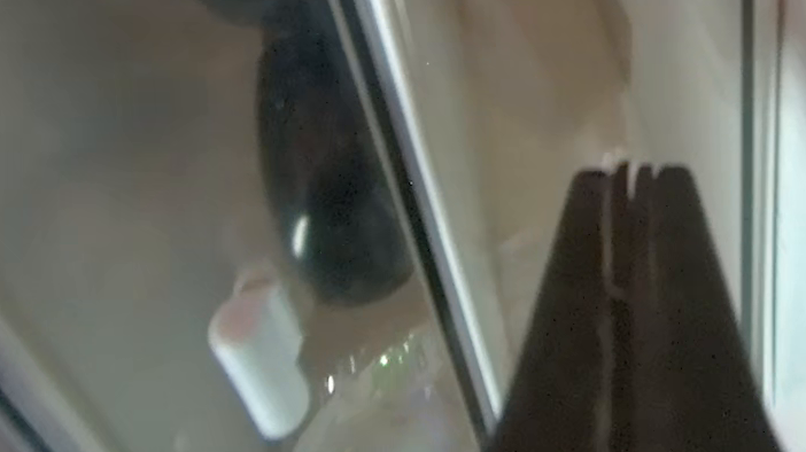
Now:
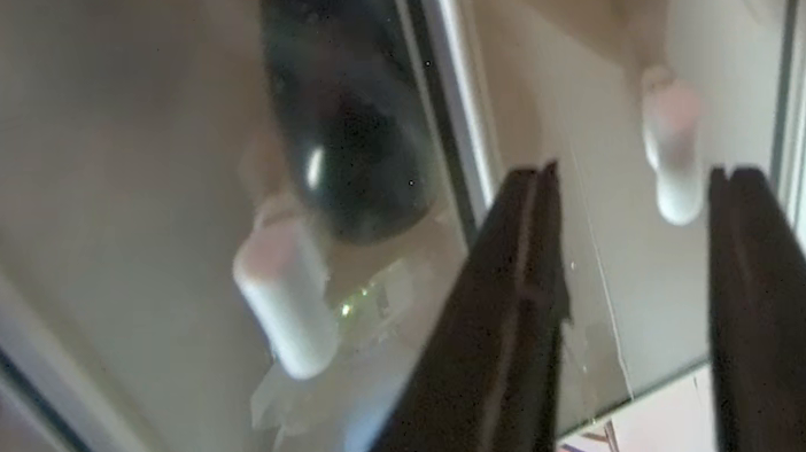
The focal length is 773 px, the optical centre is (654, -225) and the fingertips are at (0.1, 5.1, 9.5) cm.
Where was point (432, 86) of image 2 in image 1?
[394, 162]
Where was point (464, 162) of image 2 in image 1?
[429, 233]
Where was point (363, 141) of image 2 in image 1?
[341, 211]
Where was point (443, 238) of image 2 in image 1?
[422, 302]
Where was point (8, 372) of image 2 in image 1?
[13, 418]
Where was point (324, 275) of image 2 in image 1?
[298, 339]
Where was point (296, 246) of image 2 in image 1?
[268, 311]
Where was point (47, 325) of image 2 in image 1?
[49, 376]
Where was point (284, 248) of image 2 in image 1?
[256, 313]
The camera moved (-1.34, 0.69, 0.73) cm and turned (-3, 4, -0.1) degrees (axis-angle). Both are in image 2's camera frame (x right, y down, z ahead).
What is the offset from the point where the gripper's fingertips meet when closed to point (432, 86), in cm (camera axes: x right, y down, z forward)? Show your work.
Same point in image 1: (394, 162)
Lens distortion: small
With the camera's turn undone = (394, 162) rotated by (3, -4, 0.1) degrees = (339, 121)
Shift in x = 339 - 432 = -93 px
Pixels from centre = 339 - 654 = -315 px
Depth = (focal length * move right - pixels from centre * move ahead) / shift = (773 * (-1.34) - (-315) * 0.73) / (-93) = (-1035.82 - (-229.95)) / (-93) = -805.87 / (-93) = 8.7 cm
Right of the camera ~ -2.5 cm
Down from the camera ~ 3.3 cm
Offset = (right, down, depth) - fingertips = (-2.5, 3.3, 8.7) - (0.1, 5.1, 9.5) = (-2.6, -1.8, -0.8) cm
Is that point where the fingertips would close? no
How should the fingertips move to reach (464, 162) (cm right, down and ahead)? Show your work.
Same point in image 1: (429, 233)
Lens distortion: small
With the camera's turn undone = (429, 233) rotated by (3, -4, 0.1) degrees = (376, 189)
Shift in x = 376 - 464 = -88 px
Pixels from centre = 376 - 654 = -278 px
Depth = (focal length * move right - pixels from centre * move ahead) / shift = (773 * (-1.34) - (-278) * 0.73) / (-88) = (-1035.82 - (-202.94)) / (-88) = -832.88 / (-88) = 9.5 cm
Right of the camera ~ -2.3 cm
Down from the camera ~ 4.4 cm
Offset = (right, down, depth) - fingertips = (-2.3, 4.4, 9.5) - (0.1, 5.1, 9.5) = (-2.4, -0.7, 0.0) cm
Is that point where the fingertips would close? maybe
